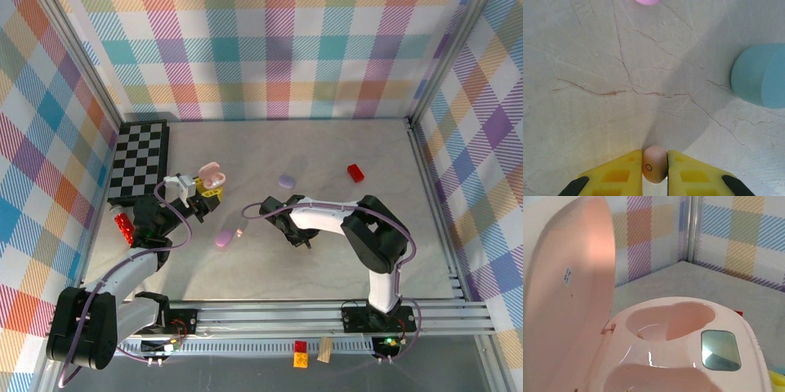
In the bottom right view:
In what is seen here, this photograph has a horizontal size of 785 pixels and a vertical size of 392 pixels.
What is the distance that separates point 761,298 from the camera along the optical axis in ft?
2.377

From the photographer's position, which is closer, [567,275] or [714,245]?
[567,275]

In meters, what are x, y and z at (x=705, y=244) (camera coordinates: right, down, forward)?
(0.156, -0.152, 0.956)

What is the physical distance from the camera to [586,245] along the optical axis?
0.085 meters

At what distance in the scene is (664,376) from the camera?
6.8 centimetres

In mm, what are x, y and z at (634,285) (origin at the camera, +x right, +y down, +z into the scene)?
(-46, -21, 771)

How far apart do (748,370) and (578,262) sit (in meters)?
0.048

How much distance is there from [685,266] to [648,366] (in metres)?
0.841

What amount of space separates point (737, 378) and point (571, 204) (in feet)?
0.159

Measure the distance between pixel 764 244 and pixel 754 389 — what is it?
0.834 meters

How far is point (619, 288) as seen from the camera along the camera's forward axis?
74.8cm

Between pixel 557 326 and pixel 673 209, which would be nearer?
pixel 557 326

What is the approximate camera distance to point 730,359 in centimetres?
7.0

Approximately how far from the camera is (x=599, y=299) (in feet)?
0.311

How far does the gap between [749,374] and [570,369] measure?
0.040 metres

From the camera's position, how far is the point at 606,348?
0.077m

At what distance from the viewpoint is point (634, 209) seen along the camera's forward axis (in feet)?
2.504

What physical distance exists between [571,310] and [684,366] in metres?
0.032

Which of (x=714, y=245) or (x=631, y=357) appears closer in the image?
(x=631, y=357)

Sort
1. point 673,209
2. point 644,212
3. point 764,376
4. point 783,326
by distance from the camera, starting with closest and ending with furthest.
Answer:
point 764,376
point 783,326
point 644,212
point 673,209

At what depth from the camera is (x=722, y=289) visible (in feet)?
2.495

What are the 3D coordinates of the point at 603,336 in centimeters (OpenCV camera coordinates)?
(-1.3, 1.1, 8.3)

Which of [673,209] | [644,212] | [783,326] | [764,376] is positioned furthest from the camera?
[673,209]
